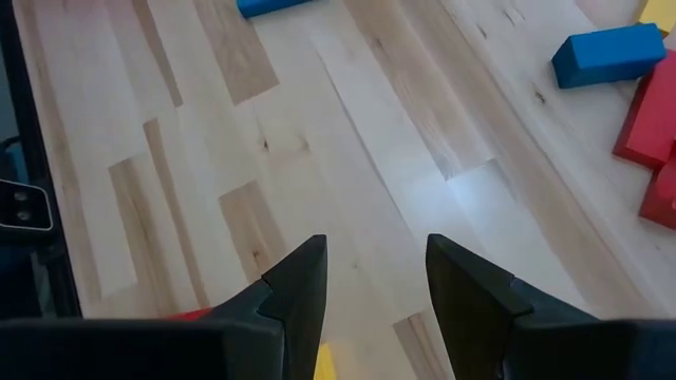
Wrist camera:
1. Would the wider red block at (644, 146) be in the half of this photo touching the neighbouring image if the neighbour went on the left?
no
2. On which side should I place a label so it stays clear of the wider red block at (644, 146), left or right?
left
